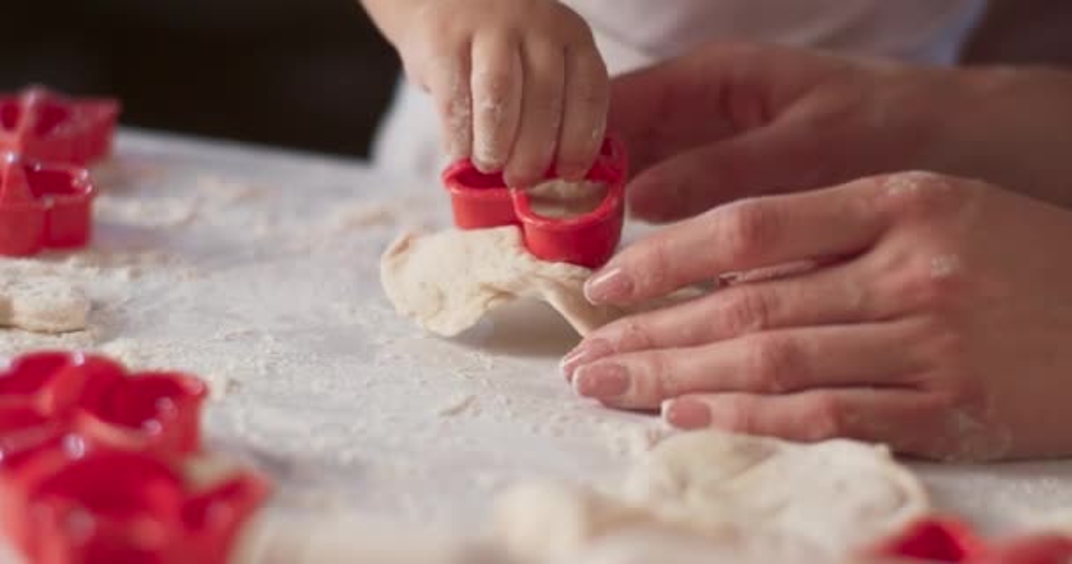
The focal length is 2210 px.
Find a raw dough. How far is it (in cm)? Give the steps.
Position in the image: (778, 487)
Edges: (630, 476), (926, 501)
Apparent size = √((926 − 630)² + (501 − 476)²) = 297 px
Real size ≈ 7.2 cm
Depth = focal length × real size ÷ apparent size = 2210 × 7.2 ÷ 297 = 53.6 cm
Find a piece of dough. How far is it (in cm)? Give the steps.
Position in the image: (480, 279)
Edges: (379, 268), (621, 312)
Apparent size = √((621 − 379)² + (312 − 268)²) = 246 px
Real size ≈ 6.9 cm
Depth = focal length × real size ÷ apparent size = 2210 × 6.9 ÷ 246 = 62.0 cm
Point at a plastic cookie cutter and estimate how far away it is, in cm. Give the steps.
Position in the image: (538, 228)
Edges: (452, 201), (623, 217)
Apparent size = √((623 − 452)² + (217 − 201)²) = 172 px
Real size ≈ 4.9 cm
Depth = focal length × real size ÷ apparent size = 2210 × 4.9 ÷ 172 = 63.0 cm
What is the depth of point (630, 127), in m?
0.74
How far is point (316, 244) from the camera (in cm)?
71.5
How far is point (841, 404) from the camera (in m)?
0.57
